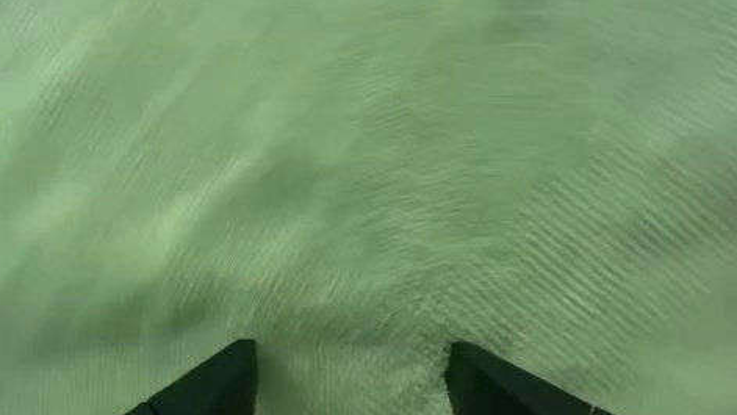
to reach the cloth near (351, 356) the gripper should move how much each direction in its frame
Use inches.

left 0.1 in, then up 0.3 in, then back 0.3 in

